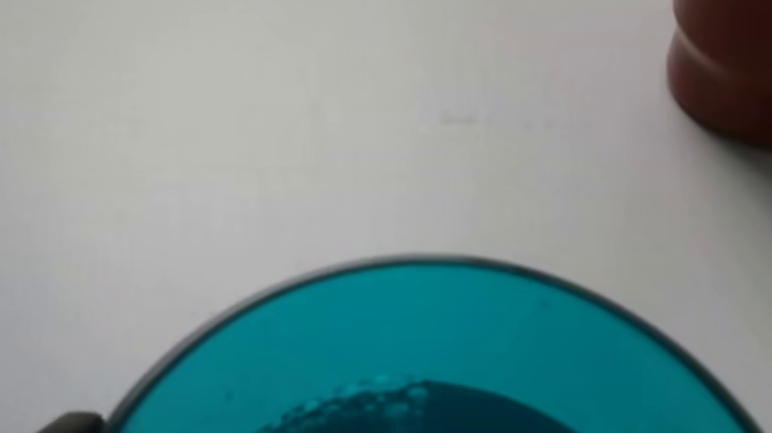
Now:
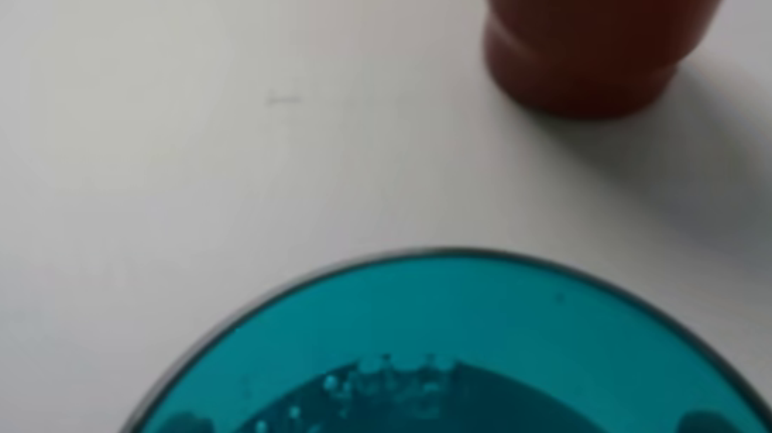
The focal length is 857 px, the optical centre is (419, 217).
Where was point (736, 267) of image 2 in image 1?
out of view
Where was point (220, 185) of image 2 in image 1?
[389, 202]
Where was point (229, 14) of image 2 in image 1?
[401, 39]
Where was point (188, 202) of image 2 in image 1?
[356, 217]
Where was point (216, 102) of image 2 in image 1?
[386, 121]
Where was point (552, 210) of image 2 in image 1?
[751, 245]
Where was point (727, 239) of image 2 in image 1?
out of view
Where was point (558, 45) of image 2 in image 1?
[763, 62]
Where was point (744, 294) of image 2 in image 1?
out of view
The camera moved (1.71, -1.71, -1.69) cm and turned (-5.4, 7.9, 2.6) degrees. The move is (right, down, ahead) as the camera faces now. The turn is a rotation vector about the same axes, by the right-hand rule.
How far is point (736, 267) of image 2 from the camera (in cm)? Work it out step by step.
In image 1: out of view, so can't triangulate
Depth: about 26.5 cm
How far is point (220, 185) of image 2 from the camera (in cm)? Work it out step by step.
In image 1: (389, 202)
Lens distortion: small
Corrected for the turn = (389, 202) rotated by (5.4, -7.9, -2.6) degrees = (266, 124)
Shift in y = 124 - 185 = -61 px
Pixels from centre = 124 - 217 = -93 px
Depth = (focal length * move down - pixels from centre * move ahead) / shift = (857 * (-1.71) - (-93) * (-1.69)) / (-61) = (-1465.47 - 157.17) / (-61) = -1622.64 / (-61) = 26.6 cm
